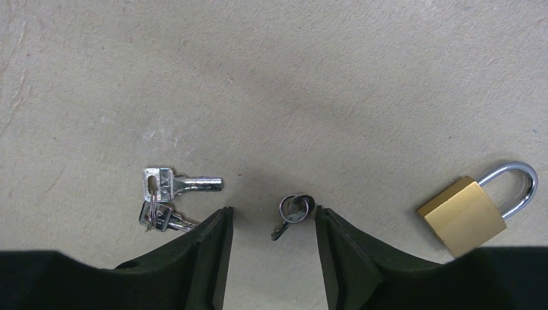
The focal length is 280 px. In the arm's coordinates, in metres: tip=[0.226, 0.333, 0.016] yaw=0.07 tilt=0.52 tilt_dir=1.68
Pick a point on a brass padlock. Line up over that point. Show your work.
Brass padlock: at (461, 214)
Where the gripper would land: (275, 204)
Offset right in the picture ~ 0.094 m
Offset up in the picture ~ 0.000 m
Picture right, in the arm's axes = (cos(yaw), sin(yaw)) = (cos(0.07), sin(0.07)) = (0.998, 0.070)
Picture up, in the arm's axes = (-sin(yaw), cos(yaw)) = (-0.070, 0.998)
Move = offset right * picture right + offset up * picture up = 0.094 * (0.998, 0.070) + 0.000 * (-0.070, 0.998) = (0.094, 0.007) m
Target = tip + move = (0.226, 0.333) + (0.094, 0.007) = (0.320, 0.340) m
Distance to move = sqrt(0.094**2 + 0.007**2) = 0.094 m
Lined up before moving (within 0.02 m)? 0.094 >= 0.02, so no
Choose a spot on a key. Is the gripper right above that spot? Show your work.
Key: at (174, 185)
Where the gripper would land: (275, 204)
Offset right in the picture ~ -0.053 m
Offset up in the picture ~ 0.012 m
Picture right, in the arm's axes = (cos(yaw), sin(yaw)) = (cos(0.07), sin(0.07)) = (0.998, 0.070)
Picture up, in the arm's axes = (-sin(yaw), cos(yaw)) = (-0.070, 0.998)
Move = offset right * picture right + offset up * picture up = -0.053 * (0.998, 0.070) + 0.012 * (-0.070, 0.998) = (-0.054, 0.008) m
Target = tip + move = (0.226, 0.333) + (-0.054, 0.008) = (0.172, 0.341) m
Distance to move = sqrt((-0.054)**2 + 0.008**2) = 0.055 m
Lined up (within 0.02 m)? 0.055 >= 0.02, so no
